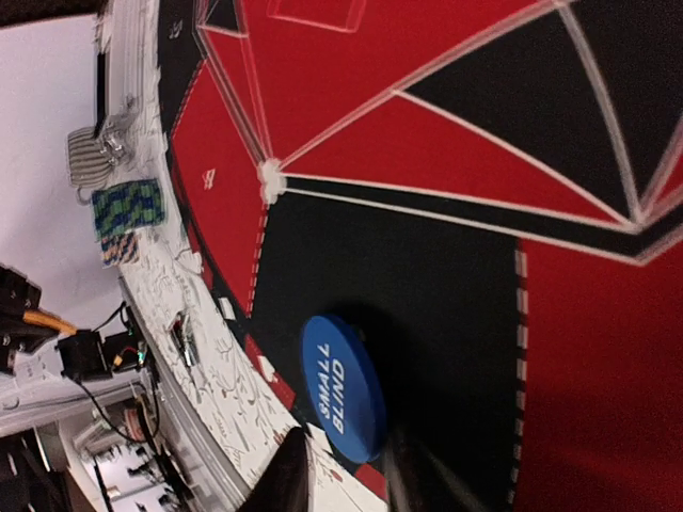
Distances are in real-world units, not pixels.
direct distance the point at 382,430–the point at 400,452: 1.6 centimeters
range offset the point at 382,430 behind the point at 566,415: 3.1 centimeters
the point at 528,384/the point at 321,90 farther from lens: the point at 321,90
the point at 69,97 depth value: 52.7 centimeters
